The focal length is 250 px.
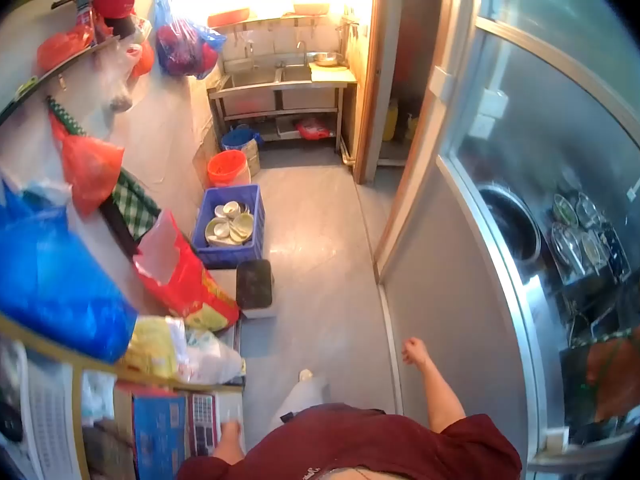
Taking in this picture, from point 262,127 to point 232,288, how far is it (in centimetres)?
153.8

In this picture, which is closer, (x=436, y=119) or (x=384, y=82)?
(x=436, y=119)

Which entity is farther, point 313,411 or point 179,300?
point 179,300

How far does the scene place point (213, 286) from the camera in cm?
99.7

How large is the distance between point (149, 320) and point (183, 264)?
0.779 ft

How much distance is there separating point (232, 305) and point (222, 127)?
5.163 ft

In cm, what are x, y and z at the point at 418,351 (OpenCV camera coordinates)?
(26.8, 30.0, 57.9)

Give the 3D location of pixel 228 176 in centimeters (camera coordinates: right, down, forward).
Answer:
(-67.6, -47.3, 170.0)

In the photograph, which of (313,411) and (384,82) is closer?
(313,411)

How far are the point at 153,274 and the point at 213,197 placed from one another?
1.093 meters

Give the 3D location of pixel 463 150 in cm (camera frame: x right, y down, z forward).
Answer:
(56.8, -35.1, 80.5)

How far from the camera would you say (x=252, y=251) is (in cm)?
141.5

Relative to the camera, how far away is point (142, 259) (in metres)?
0.672

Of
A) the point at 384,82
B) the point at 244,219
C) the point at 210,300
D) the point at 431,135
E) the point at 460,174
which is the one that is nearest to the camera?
the point at 460,174

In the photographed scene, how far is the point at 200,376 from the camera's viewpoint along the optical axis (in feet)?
2.071

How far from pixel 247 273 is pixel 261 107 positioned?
1.476m

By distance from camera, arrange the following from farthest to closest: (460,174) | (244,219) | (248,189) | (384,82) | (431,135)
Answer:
1. (248,189)
2. (244,219)
3. (384,82)
4. (431,135)
5. (460,174)

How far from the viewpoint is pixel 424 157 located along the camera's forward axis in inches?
31.91

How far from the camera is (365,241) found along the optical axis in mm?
1775

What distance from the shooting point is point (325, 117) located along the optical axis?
2.073 m

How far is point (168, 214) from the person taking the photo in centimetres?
81.4

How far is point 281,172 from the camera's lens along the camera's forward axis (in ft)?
6.690

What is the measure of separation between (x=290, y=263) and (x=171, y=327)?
1.153 meters
